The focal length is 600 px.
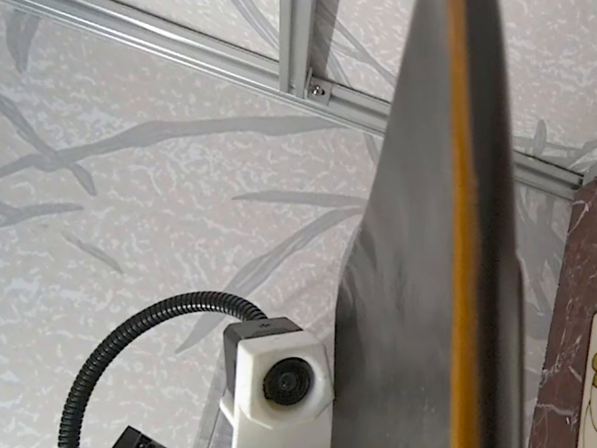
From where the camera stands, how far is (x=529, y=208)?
819mm

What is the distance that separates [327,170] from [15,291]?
1.234ft

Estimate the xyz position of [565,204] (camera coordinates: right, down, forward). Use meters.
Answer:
(0.383, -0.033, 0.820)

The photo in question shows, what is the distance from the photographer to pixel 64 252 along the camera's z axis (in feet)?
2.63

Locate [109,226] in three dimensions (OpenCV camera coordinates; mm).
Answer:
(-206, 11, 809)

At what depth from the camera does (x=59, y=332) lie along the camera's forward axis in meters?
0.78

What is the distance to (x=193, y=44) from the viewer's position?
829 mm

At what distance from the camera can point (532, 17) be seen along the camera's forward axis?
56.9 centimetres

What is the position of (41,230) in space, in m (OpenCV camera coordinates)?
(-0.275, 0.017, 0.806)

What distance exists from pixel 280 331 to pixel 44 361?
1.957 feet

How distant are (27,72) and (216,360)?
370mm

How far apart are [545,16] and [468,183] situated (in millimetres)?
558

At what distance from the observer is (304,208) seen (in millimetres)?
820

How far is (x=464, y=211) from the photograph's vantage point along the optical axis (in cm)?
7.6

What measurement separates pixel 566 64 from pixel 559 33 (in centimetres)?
4.9

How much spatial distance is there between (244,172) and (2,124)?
25.9cm

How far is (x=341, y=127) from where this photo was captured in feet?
2.76

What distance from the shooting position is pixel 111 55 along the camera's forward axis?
84.9 cm
